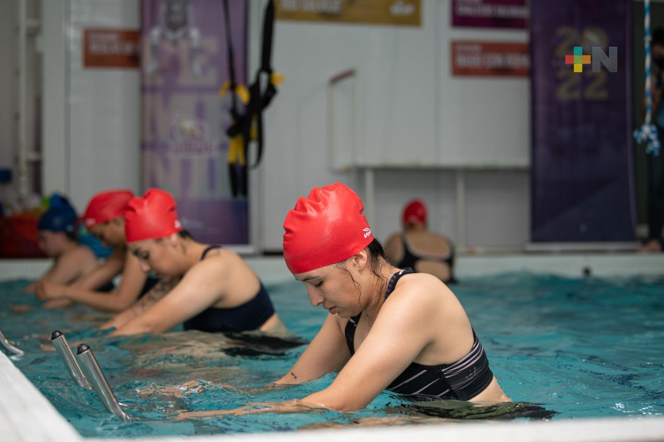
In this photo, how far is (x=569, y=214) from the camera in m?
8.59

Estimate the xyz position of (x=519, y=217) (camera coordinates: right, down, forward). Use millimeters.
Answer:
(2529, -49, 10000)

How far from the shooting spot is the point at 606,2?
849 cm

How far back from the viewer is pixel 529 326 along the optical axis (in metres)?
4.99

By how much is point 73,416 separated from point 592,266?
6.88 metres

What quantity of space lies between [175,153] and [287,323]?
376cm

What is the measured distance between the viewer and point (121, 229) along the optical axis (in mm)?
4895

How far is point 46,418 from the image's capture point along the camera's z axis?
1.45 metres

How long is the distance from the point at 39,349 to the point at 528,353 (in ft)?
8.57

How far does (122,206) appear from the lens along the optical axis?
4.79 meters

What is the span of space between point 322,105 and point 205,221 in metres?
2.21

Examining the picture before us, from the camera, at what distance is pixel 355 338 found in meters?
2.50

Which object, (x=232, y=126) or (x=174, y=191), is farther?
(x=174, y=191)

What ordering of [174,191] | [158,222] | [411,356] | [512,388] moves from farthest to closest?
[174,191]
[158,222]
[512,388]
[411,356]

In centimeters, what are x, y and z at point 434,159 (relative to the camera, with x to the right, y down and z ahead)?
(135, -81, 976)

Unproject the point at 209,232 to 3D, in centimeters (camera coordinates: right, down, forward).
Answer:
(-139, 14, 841)

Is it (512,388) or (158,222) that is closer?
(512,388)

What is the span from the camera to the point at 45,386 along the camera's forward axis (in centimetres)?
287

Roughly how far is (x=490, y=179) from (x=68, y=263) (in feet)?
19.4

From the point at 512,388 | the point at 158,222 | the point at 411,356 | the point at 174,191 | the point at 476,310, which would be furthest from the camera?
the point at 174,191

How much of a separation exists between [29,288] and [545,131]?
571 cm

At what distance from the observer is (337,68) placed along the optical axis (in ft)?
31.0

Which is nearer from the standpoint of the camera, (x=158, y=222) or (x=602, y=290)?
(x=158, y=222)
